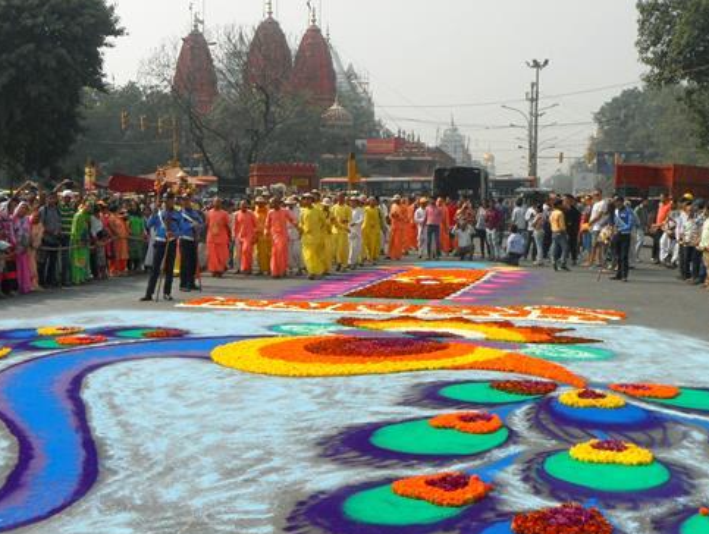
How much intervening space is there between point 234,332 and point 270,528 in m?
6.13

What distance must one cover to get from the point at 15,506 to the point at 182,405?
227 cm

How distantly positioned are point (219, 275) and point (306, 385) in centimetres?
1081

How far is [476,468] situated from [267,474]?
1233 millimetres

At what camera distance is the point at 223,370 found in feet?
28.0

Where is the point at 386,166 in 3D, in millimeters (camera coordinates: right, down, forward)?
(2511, -8002, 76981)

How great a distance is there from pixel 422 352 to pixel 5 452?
4.31 m

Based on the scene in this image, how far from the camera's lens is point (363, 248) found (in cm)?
2276

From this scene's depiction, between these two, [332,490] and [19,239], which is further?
[19,239]

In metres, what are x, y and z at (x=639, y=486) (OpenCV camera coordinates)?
(1.57, 1.22, 5.35)

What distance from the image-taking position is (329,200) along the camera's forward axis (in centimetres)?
2292

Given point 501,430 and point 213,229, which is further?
point 213,229

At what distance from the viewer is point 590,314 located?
498 inches

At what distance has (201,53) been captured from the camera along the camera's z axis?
5120cm

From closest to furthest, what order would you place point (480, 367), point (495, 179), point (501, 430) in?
1. point (501, 430)
2. point (480, 367)
3. point (495, 179)

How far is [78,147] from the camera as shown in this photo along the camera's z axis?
210 feet

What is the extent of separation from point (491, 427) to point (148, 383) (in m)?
3.09

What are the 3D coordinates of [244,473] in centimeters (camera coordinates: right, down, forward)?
(-66, 124, 562)

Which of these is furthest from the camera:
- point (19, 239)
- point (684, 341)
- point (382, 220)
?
point (382, 220)

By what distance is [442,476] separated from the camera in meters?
5.32

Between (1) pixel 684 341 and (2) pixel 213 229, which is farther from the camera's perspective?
(2) pixel 213 229

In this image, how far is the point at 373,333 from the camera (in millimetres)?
10627

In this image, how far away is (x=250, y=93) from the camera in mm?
45415
